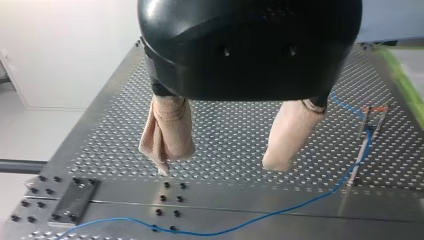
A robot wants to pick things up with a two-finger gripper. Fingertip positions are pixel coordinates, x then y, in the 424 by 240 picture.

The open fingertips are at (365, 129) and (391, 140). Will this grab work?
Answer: No

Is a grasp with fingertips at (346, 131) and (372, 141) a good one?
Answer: No

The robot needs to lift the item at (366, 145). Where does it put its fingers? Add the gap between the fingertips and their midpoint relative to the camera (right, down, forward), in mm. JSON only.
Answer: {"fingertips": [[357, 114], [388, 133]], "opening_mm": 56, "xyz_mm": [244, -9, 474]}

